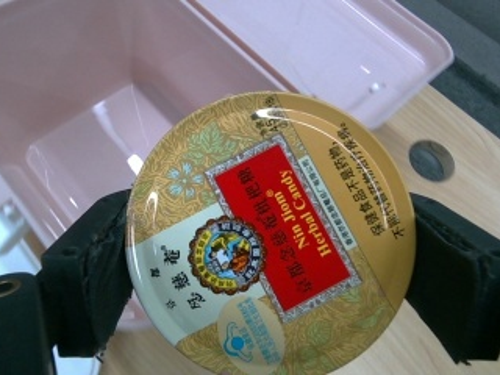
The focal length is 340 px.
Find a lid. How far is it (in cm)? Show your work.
Pixel: (271, 238)
Edge pixels: (130, 232), (413, 232)
Span in the image = 413 - 130 = 283 px
Physical span ≈ 6.5 cm
Distance = focal length * physical span / span in the image = 340 * 6.5 / 283 = 7.8 cm
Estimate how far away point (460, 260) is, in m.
0.07
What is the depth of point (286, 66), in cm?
25.9
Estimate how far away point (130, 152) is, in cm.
31.7
